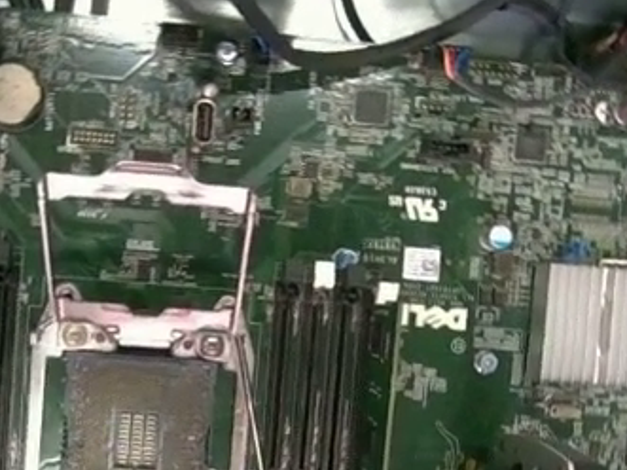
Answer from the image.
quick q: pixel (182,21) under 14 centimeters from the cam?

No

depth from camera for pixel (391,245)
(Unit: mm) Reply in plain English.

The range from the camera to pixel (391,245) is 271 millimeters.

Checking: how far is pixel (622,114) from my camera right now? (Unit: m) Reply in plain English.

The z-distance from the camera to pixel (622,114) is 0.285 meters.

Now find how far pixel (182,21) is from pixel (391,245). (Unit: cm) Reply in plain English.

Taking depth into account, pixel (391,245) and pixel (182,21) are 11.0 centimeters apart.

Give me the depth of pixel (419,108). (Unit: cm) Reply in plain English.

Measured from the camera, pixel (419,108) is 27.6 centimeters away.

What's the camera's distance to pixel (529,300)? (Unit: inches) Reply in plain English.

The depth of pixel (529,300) is 11.0 inches.

